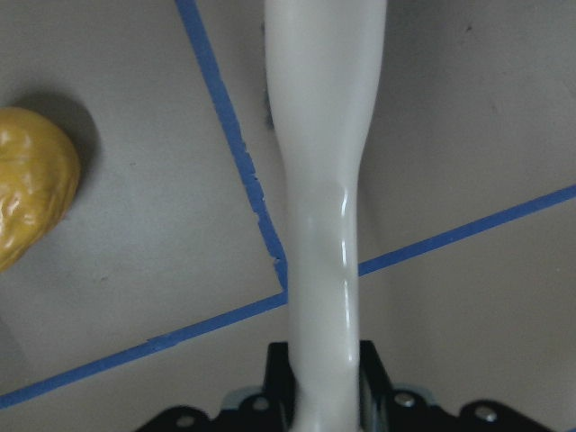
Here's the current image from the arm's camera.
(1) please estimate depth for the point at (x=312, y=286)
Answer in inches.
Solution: Its depth is about 6 in.
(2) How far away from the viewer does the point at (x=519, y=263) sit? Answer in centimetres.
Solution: Around 31 cm.
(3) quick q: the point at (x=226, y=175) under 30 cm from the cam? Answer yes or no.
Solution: yes
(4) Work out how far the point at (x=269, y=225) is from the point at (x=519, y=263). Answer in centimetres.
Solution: About 19 cm, straight-line.
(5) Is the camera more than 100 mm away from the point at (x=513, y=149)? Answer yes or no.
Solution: yes
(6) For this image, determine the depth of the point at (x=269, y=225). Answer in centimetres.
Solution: Approximately 27 cm.
